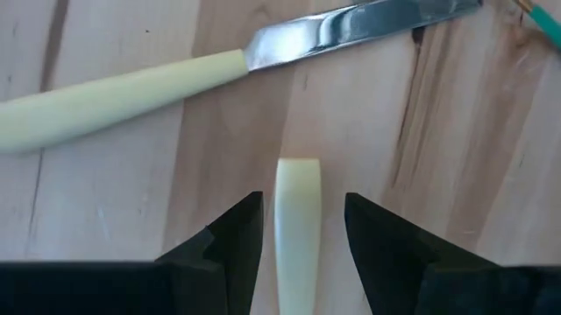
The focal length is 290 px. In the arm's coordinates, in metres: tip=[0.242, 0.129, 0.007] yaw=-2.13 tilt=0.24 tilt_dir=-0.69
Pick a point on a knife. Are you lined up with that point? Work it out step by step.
Knife: at (298, 228)
Going straight down, the gripper lands at: (302, 193)
Offset right in the image ≈ -0.002 m
Offset up in the image ≈ -0.016 m
Image right, in the arm's axes = (cos(yaw), sin(yaw)) = (cos(-2.13), sin(-2.13)) = (-0.531, -0.848)
Image up, in the arm's axes = (-sin(yaw), cos(yaw)) = (0.848, -0.531)
Move = offset right × image right + offset up × image up = -0.002 × (-0.531, -0.848) + (-0.016) × (0.848, -0.531) = (-0.013, 0.010) m
Goal = tip + move = (0.242, 0.129) + (-0.013, 0.010) = (0.229, 0.139) m
Length of the move = √((-0.013)² + 0.010²) = 0.016 m
Lined up (within 0.02 m)? 0.016 < 0.02, so yes
